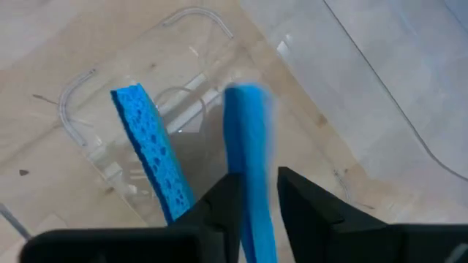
Operator: Should the gripper go up or down in the onboard camera view so it's aimed squarely at the blue sponge at 139,114?
Robot: up
Operator: How far must the arm move sideways so the gripper is aligned with the blue sponge at 139,114, in cm? Round it.
Robot: 6 centimetres left
Operator: if the hand moves 4 centimetres straight ahead, does it still fall short of the blue sponge at 139,114
Return a boolean.
Robot: false
